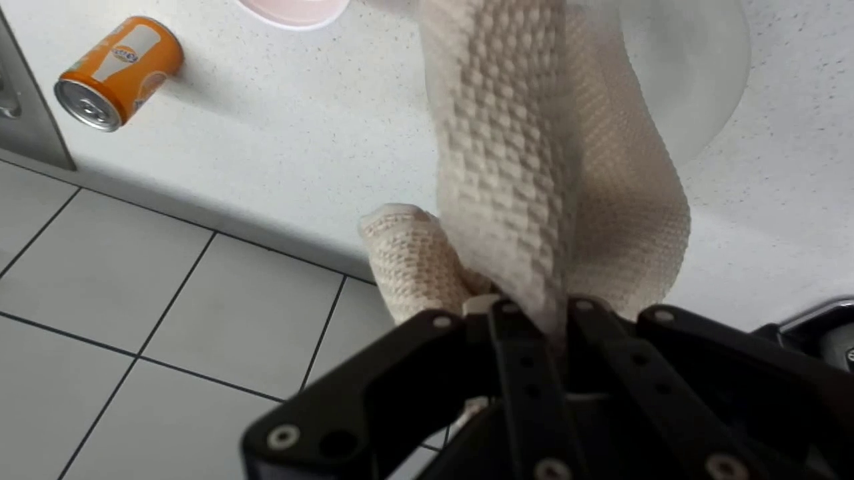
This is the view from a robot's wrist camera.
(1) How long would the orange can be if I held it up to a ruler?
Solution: It's about 11.5 cm long.
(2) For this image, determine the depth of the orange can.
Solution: The orange can sits about 41.2 cm away.
